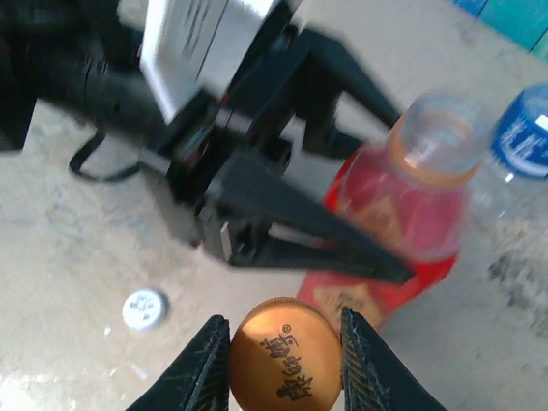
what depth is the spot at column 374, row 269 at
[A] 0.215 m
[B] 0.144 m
[B] 0.144 m
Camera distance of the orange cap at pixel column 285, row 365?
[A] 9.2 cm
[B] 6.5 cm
[A] 9.2 cm
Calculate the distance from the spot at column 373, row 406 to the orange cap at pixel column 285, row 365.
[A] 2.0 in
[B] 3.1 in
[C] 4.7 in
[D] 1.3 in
[D] 1.3 in
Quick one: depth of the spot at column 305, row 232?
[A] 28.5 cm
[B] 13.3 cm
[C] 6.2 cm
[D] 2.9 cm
[B] 13.3 cm
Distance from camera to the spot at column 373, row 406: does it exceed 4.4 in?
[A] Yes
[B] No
[B] No
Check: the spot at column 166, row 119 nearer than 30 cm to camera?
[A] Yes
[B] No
[A] Yes
